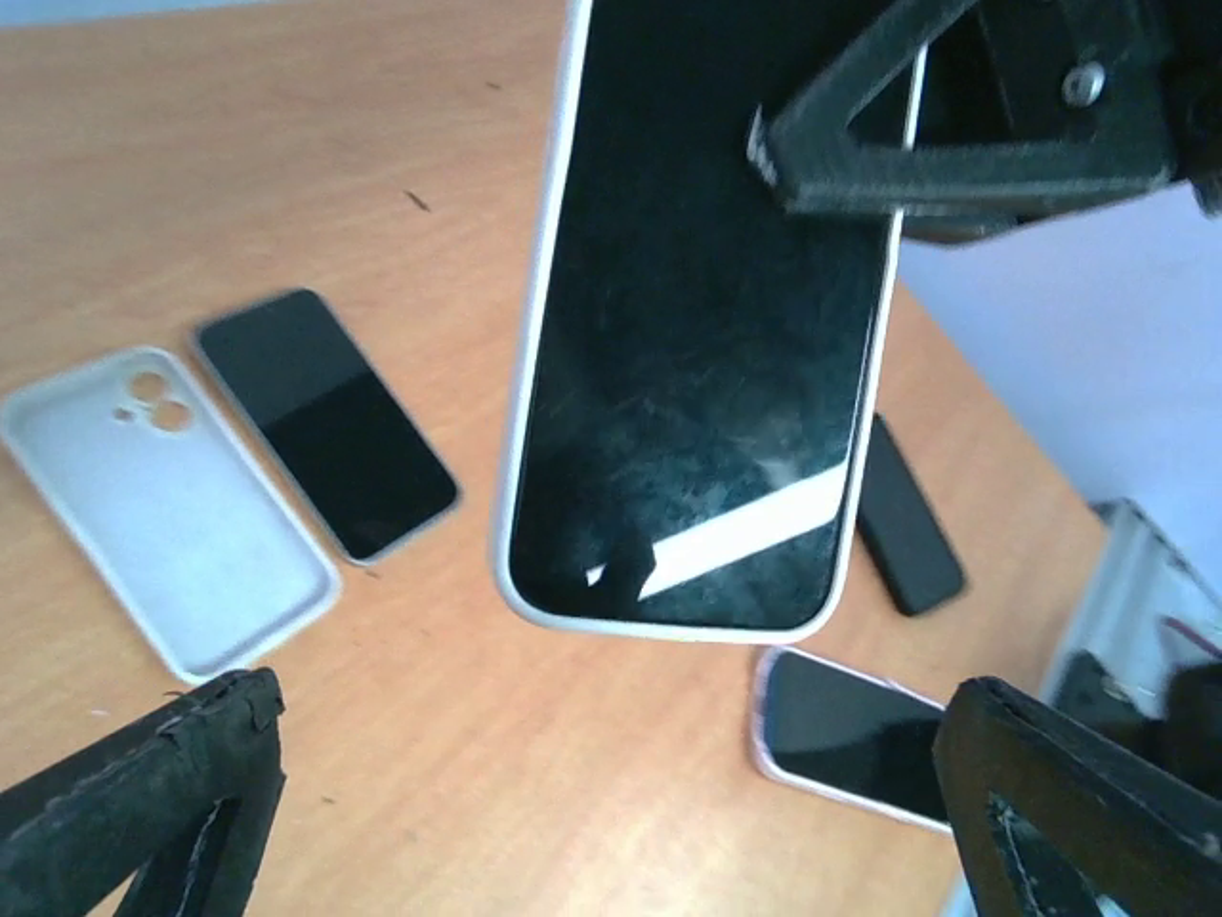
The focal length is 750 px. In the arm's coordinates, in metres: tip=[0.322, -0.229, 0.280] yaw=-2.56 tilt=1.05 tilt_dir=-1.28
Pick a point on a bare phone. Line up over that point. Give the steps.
Bare phone: at (325, 421)
Going straight down, the gripper lands at: (320, 829)
Offset right in the image ≈ -0.035 m
Offset up in the image ≈ 0.182 m
Image right, in the arm's axes = (cos(yaw), sin(yaw)) = (cos(-2.56), sin(-2.56)) = (-0.836, -0.549)
Image up, in the arm's axes = (-sin(yaw), cos(yaw)) = (0.549, -0.836)
Move = offset right × image right + offset up × image up = -0.035 × (-0.836, -0.549) + 0.182 × (0.549, -0.836) = (0.129, -0.133) m
Target = tip + move = (0.322, -0.229) + (0.129, -0.133) = (0.451, -0.362) m
Distance to move = √(0.129² + (-0.133)²) = 0.185 m
Already lined up (within 0.02 m)? 0.185 ≥ 0.02, so no
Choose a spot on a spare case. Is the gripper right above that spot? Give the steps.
Spare case: at (163, 507)
Going straight down, the gripper lands at: (320, 829)
Offset right in the image ≈ -0.093 m
Offset up in the image ≈ 0.123 m
Image right, in the arm's axes = (cos(yaw), sin(yaw)) = (cos(-2.56), sin(-2.56)) = (-0.836, -0.549)
Image up, in the arm's axes = (-sin(yaw), cos(yaw)) = (0.549, -0.836)
Move = offset right × image right + offset up × image up = -0.093 × (-0.836, -0.549) + 0.123 × (0.549, -0.836) = (0.145, -0.052) m
Target = tip + move = (0.322, -0.229) + (0.145, -0.052) = (0.467, -0.281) m
Distance to move = √(0.145² + (-0.052)²) = 0.154 m
Lined up (within 0.02 m)? 0.154 ≥ 0.02, so no
